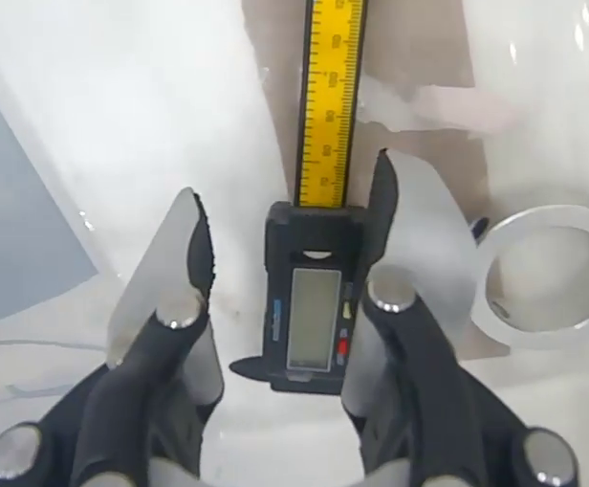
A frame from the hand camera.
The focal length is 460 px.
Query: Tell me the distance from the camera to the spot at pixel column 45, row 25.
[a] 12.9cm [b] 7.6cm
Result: a
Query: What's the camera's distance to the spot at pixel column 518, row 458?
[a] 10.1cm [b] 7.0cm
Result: b
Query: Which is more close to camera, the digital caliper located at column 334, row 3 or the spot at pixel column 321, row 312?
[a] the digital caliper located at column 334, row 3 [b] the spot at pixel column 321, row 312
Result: a
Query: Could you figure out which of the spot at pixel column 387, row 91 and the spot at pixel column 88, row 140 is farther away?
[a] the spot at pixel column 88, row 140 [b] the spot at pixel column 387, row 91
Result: a
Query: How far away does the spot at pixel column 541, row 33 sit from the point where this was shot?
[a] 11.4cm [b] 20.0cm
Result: a
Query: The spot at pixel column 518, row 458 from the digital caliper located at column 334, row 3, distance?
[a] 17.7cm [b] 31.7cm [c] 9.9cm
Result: c
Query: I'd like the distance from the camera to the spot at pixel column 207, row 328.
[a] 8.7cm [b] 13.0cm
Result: a
